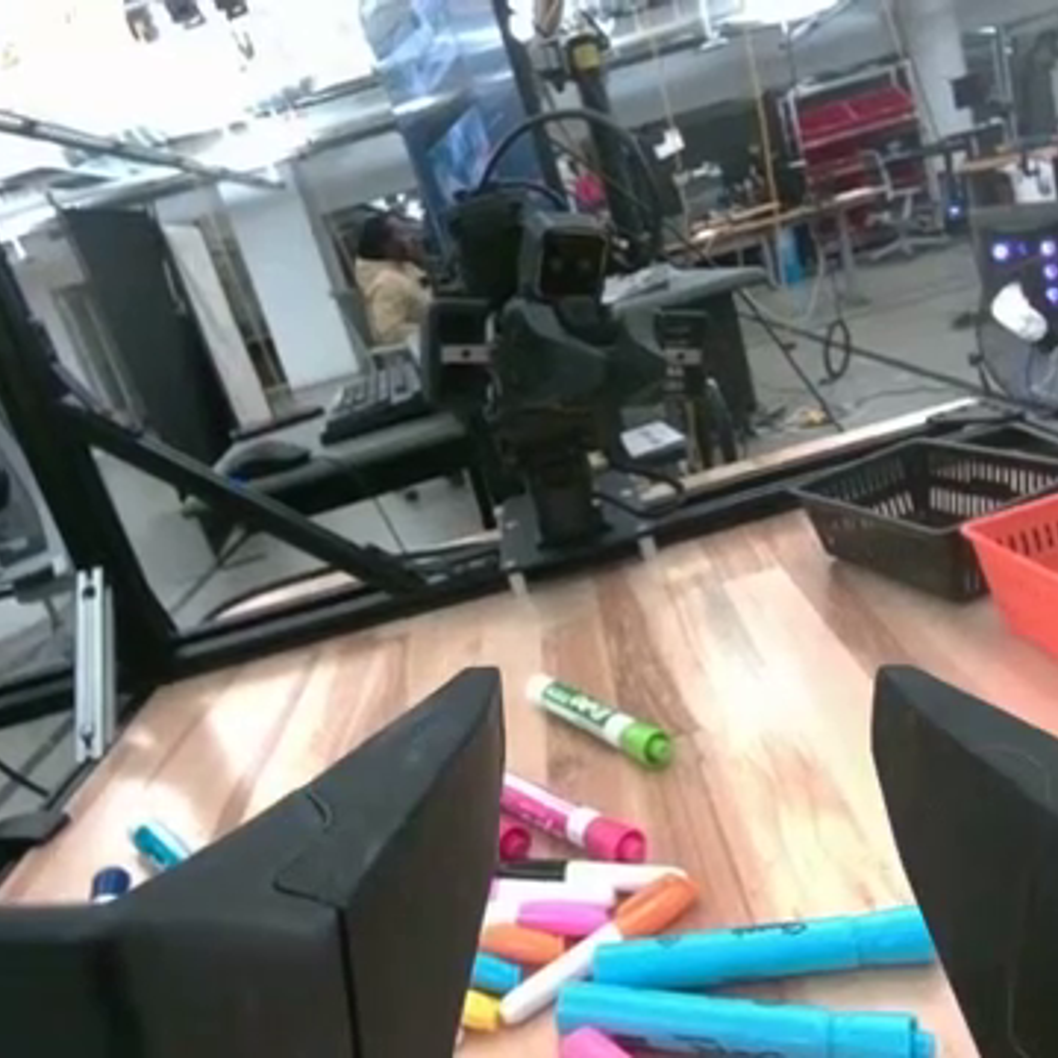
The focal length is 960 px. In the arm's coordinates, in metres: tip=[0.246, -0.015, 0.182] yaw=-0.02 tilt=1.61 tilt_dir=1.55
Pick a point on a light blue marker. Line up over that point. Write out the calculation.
Light blue marker: pixel (506, 980)
Spot straight below the gripper: below the image
Error right in the image ≈ -0.089 m
Error up in the image ≈ 0.185 m
Image right, in the arm's axes = (cos(yaw), sin(yaw)) = (cos(-0.02), sin(-0.02)) = (1.000, -0.020)
Image up, in the arm's axes = (-sin(yaw), cos(yaw)) = (0.020, 1.000)
Move = error right * image right + error up * image up = -0.089 * (1.000, -0.020) + 0.185 * (0.020, 1.000) = (-0.085, 0.187) m
New position = tip + move = (0.246, -0.015) + (-0.085, 0.187) = (0.161, 0.172) m
Distance to move = sqrt((-0.085)^2 + 0.187^2) = 0.205 m
Lined up before the move (within 0.02 m)? 0.205 >= 0.02, so no
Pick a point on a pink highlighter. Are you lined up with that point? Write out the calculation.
Pink highlighter: pixel (556, 818)
Spot straight below the gripper: below the image
Error right in the image ≈ -0.072 m
Error up in the image ≈ 0.273 m
Image right, in the arm's axes = (cos(yaw), sin(yaw)) = (cos(-0.02), sin(-0.02)) = (1.000, -0.020)
Image up, in the arm's axes = (-sin(yaw), cos(yaw)) = (0.020, 1.000)
Move = error right * image right + error up * image up = -0.072 * (1.000, -0.020) + 0.273 * (0.020, 1.000) = (-0.067, 0.274) m
New position = tip + move = (0.246, -0.015) + (-0.067, 0.274) = (0.179, 0.259) m
Distance to move = sqrt((-0.067)^2 + 0.274^2) = 0.282 m
Lined up (within 0.02 m)? 0.282 >= 0.02, so no
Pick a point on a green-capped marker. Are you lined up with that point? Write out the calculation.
Green-capped marker: pixel (583, 709)
Spot straight below the gripper: below the image
Error right in the image ≈ -0.061 m
Error up in the image ≈ 0.362 m
Image right, in the arm's axes = (cos(yaw), sin(yaw)) = (cos(-0.02), sin(-0.02)) = (1.000, -0.020)
Image up, in the arm's axes = (-sin(yaw), cos(yaw)) = (0.020, 1.000)
Move = error right * image right + error up * image up = -0.061 * (1.000, -0.020) + 0.362 * (0.020, 1.000) = (-0.054, 0.363) m
New position = tip + move = (0.246, -0.015) + (-0.054, 0.363) = (0.192, 0.348) m
Distance to move = sqrt((-0.054)^2 + 0.363^2) = 0.367 m
Lined up (within 0.02 m)? 0.367 >= 0.02, so no
